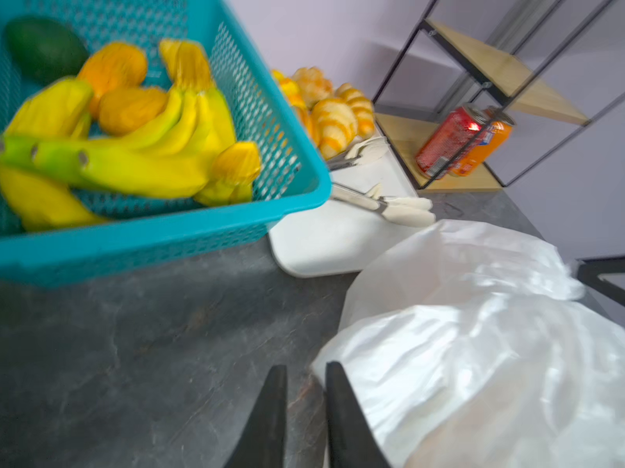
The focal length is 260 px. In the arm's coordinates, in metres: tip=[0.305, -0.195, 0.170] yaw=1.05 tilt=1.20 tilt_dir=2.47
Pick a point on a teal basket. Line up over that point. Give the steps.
Teal basket: pixel (3, 250)
Spot straight below the gripper: (227, 429)
Error right in the image ≈ -0.127 m
Error up in the image ≈ 0.051 m
Image right, in the arm's axes = (cos(yaw), sin(yaw)) = (cos(1.05), sin(1.05)) = (0.498, 0.867)
Image up, in the arm's axes = (-sin(yaw), cos(yaw)) = (-0.867, 0.498)
Move = error right × image right + error up × image up = -0.127 × (0.498, 0.867) + 0.051 × (-0.867, 0.498) = (-0.107, -0.085) m
Goal = tip + move = (0.305, -0.195) + (-0.107, -0.085) = (0.198, -0.280) m
Distance to move = √((-0.107)² + (-0.085)²) = 0.137 m
Lined up to begin with (within 0.02 m)? 0.137 ≥ 0.02, so no
